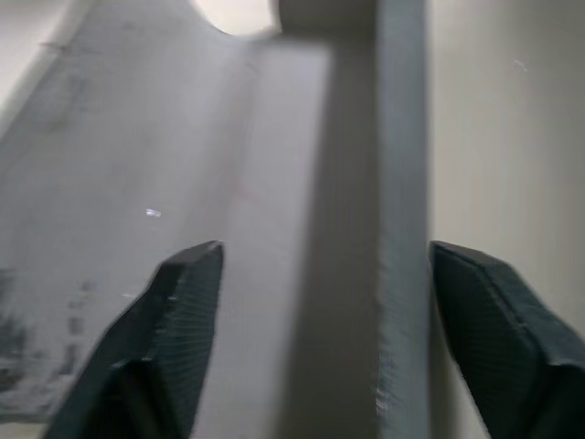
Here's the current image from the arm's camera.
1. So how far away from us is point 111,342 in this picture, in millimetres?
about 60mm
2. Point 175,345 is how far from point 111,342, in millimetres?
about 11mm
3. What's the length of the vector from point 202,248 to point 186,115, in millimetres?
about 72mm
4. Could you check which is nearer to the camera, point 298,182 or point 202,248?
point 202,248
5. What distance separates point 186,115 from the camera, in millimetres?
about 139mm
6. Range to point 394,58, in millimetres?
about 110mm
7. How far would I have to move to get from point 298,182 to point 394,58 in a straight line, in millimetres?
about 49mm
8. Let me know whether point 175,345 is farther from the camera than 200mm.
no
